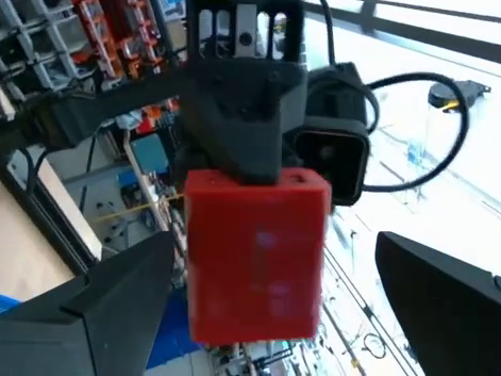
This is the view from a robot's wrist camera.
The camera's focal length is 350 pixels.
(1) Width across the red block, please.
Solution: 4.5 centimetres
